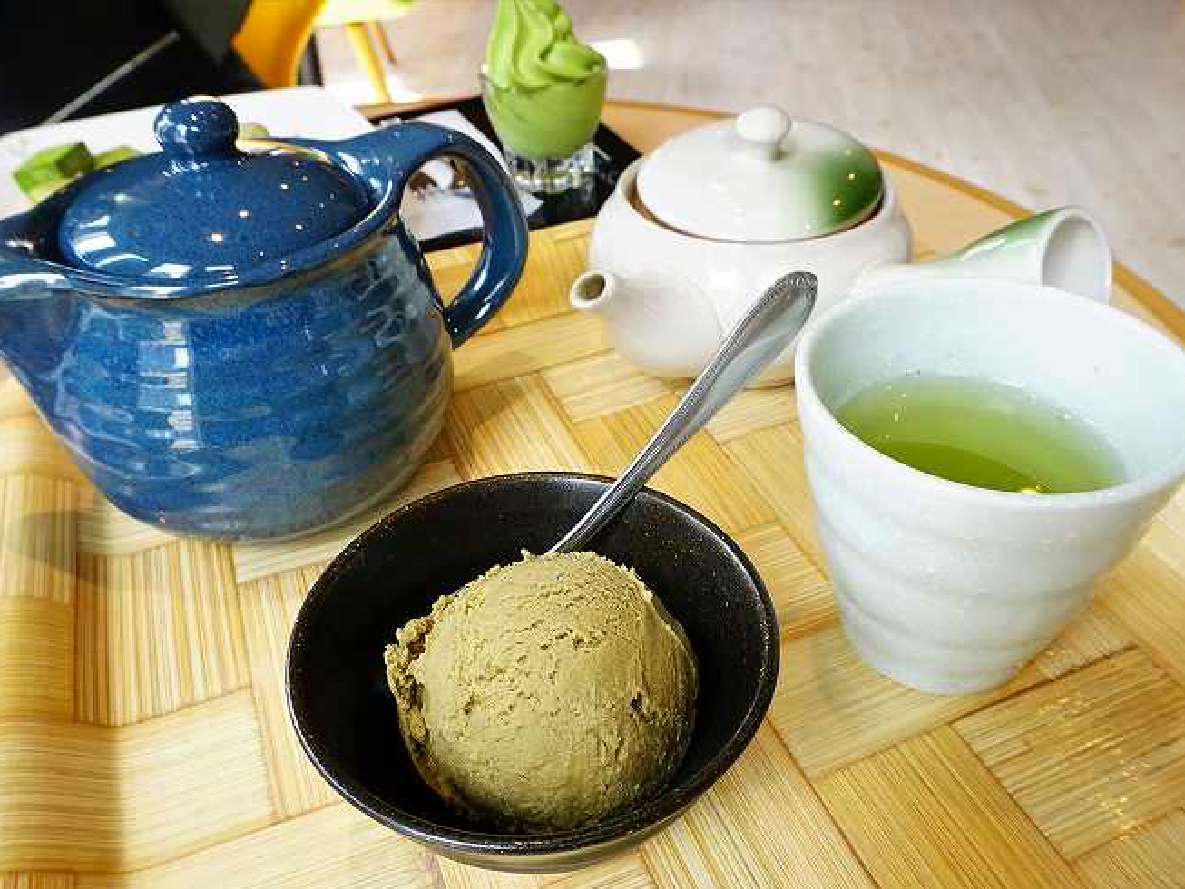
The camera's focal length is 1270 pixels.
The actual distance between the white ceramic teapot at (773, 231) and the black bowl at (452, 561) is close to 14.0 cm.
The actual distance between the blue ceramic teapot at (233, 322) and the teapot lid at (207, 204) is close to 2.9 cm.
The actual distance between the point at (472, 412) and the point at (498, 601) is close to 12.8 cm.
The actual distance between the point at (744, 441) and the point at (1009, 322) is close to 9.6 cm.
